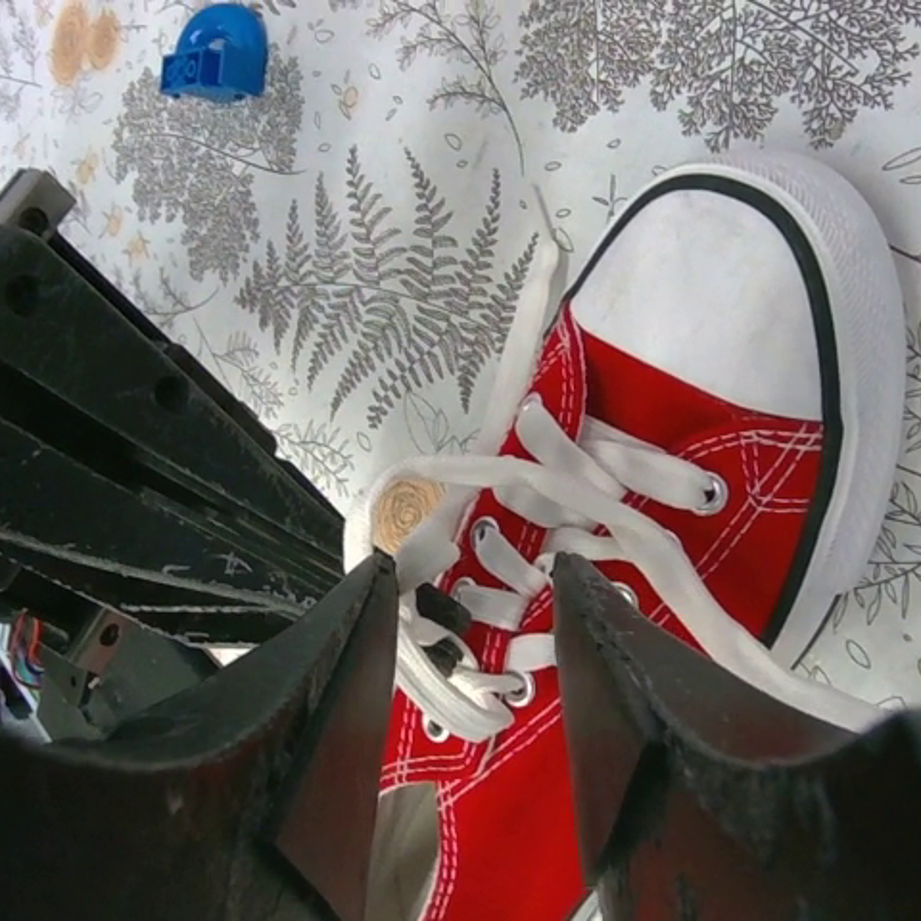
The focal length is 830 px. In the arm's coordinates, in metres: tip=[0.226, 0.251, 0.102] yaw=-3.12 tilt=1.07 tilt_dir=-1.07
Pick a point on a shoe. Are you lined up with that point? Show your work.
Shoe: pixel (682, 455)
Where the gripper would land if lowered straight down: (709, 542)
Error right in the picture ≈ 0.015 m, ignoring height (the point only appears left of the landing spot because of the viewpoint)
Error up in the picture ≈ 0.022 m
Picture right, in the arm's axes = (cos(yaw), sin(yaw)) = (cos(-3.12), sin(-3.12)) = (-1.000, -0.022)
Picture up, in the arm's axes = (-sin(yaw), cos(yaw)) = (0.022, -1.000)
Move = error right · picture right + error up · picture up = 0.015 · (-1.000, -0.022) + 0.022 · (0.022, -1.000) = (-0.015, -0.022) m
New position = tip + move = (0.226, 0.251) + (-0.015, -0.022) = (0.211, 0.229) m
Length of the move = √((-0.015)² + (-0.022)²) = 0.027 m
Lined up (within 0.02 m)? 0.027 ≥ 0.02, so no
